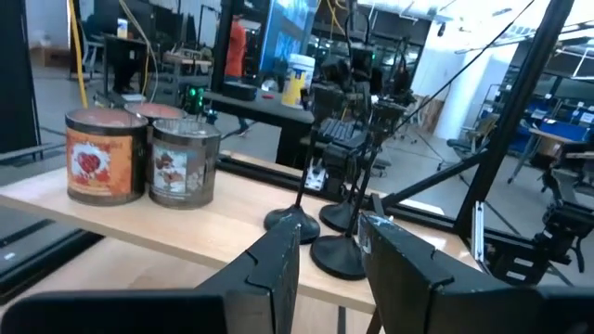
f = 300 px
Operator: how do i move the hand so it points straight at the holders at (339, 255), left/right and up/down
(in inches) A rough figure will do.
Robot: 1 in to the right, then 5 in down
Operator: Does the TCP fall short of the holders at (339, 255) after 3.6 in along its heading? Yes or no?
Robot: yes
